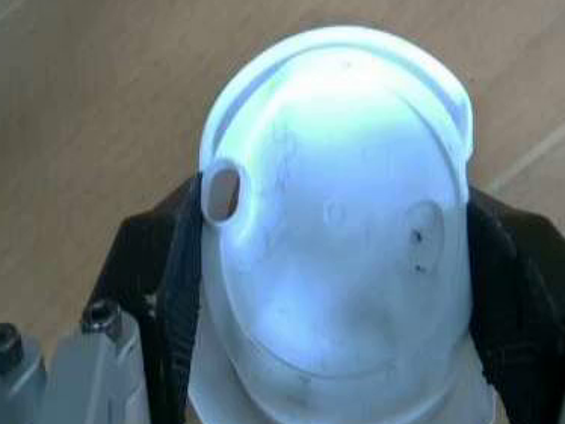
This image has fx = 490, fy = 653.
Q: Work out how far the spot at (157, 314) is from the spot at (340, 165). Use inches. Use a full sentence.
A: The vector from the spot at (157, 314) to the spot at (340, 165) has a length of 2.6 in.
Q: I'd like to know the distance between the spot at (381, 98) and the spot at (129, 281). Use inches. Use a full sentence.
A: Measured point to point, the spot at (381, 98) and the spot at (129, 281) are 3.2 in apart.
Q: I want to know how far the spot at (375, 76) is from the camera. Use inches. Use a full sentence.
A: Relative to the camera, the spot at (375, 76) sits at a depth of 5.7 in.
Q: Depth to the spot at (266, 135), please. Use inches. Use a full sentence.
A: The spot at (266, 135) has a depth from the camera of 5.8 in.
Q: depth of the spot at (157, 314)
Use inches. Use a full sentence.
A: Measured from the camera, the spot at (157, 314) is 3.7 in away.
